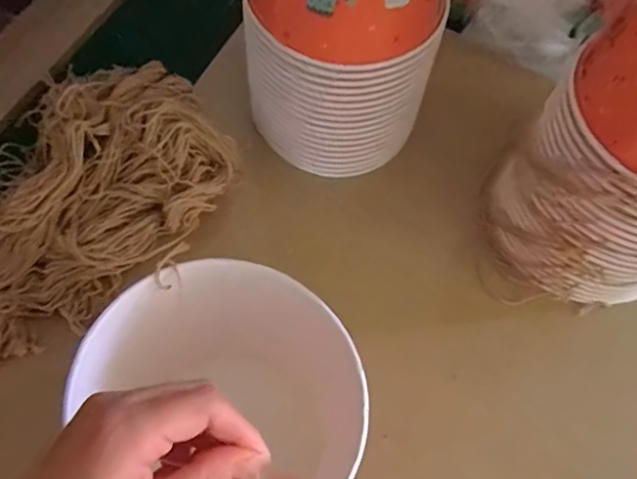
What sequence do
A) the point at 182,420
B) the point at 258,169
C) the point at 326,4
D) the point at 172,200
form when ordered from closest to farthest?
the point at 182,420
the point at 326,4
the point at 172,200
the point at 258,169

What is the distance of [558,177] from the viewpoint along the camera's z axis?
0.41 m

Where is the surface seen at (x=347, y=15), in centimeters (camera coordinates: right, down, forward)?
(1.9, -15.0, 38.5)

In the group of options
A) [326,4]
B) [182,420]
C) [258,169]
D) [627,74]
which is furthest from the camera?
[258,169]

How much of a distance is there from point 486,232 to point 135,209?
30.4 centimetres

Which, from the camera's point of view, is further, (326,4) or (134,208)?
(134,208)

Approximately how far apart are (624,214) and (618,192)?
0.02 meters

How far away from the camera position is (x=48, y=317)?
434 millimetres

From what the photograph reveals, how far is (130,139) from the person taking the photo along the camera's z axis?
1.528 ft

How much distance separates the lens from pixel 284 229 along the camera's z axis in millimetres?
543

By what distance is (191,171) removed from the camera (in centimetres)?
47.7

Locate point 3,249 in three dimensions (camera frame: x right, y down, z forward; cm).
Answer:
(-25.0, 0.8, 43.3)

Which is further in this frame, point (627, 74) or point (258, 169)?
point (258, 169)

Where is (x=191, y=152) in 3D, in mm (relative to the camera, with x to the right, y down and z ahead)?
(-107, -73, 473)

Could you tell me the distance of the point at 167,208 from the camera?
0.45m

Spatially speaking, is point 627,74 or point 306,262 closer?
point 627,74

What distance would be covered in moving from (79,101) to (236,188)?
0.16 meters

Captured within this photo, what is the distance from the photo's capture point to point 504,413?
1.744 feet

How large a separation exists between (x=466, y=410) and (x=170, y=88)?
0.41 metres

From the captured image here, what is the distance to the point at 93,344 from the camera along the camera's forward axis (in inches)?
12.14

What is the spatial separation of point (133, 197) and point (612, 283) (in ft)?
1.26

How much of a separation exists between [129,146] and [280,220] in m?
0.15

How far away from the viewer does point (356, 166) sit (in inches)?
20.27
